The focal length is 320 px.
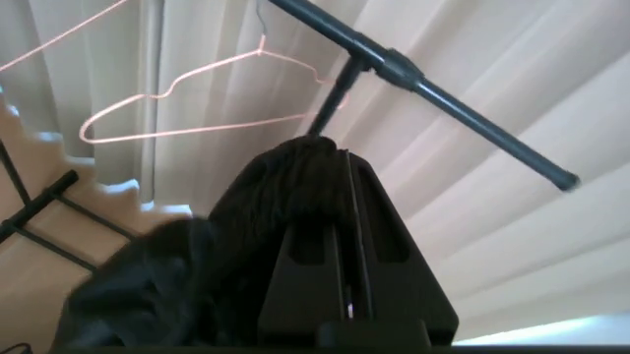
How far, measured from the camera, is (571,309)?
975 mm

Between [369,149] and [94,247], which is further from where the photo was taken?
[94,247]

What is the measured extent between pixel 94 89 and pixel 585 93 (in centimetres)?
126.7

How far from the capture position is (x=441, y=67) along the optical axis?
2.051ft

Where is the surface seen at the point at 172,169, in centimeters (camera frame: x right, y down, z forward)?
(-54.4, -3.2, 121.9)

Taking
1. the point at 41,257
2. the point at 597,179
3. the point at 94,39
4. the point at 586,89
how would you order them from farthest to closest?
the point at 41,257, the point at 94,39, the point at 597,179, the point at 586,89

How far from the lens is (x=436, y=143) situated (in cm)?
74.1

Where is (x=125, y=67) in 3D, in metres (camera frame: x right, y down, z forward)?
(-0.575, -0.334, 0.960)

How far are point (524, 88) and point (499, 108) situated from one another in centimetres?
5.3

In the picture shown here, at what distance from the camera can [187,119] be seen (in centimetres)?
100.7

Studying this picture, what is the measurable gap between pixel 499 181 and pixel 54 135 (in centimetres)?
171.2

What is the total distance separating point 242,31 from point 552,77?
1.993 feet

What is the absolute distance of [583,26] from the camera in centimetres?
49.4

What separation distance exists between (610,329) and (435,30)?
3.204 feet

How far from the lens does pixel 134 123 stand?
45.64 inches

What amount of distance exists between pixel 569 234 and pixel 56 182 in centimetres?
173.1

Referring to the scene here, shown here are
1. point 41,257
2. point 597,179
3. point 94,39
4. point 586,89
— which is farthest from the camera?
point 41,257

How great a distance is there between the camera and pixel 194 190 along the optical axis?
1.338m

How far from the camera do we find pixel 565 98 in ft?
1.852

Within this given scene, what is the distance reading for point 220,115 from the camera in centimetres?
93.2

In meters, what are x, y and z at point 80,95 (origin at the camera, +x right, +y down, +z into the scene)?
(-0.838, -0.292, 1.127)

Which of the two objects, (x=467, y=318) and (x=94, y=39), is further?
(x=467, y=318)
